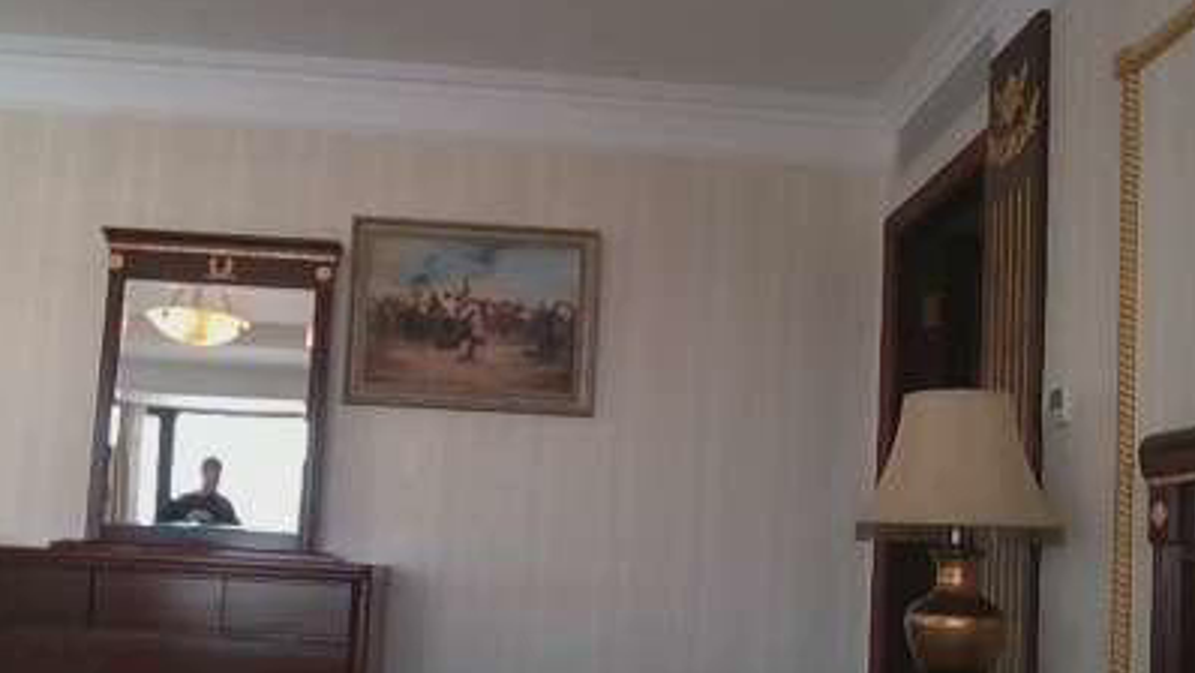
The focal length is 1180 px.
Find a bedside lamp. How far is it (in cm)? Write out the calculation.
Location: (956, 479)
Opposite edges: (911, 649), (1004, 396)
Span in the image = sqrt((1004 - 911)^2 + (649 - 396)^2) = 270 px
Actual span ≈ 57.1 cm
Depth = focal length * actual span / span in the image = 1180 * 57.1 / 270 = 249.5 cm
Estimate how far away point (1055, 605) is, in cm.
250.3
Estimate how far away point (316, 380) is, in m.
3.67
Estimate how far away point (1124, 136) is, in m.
2.33
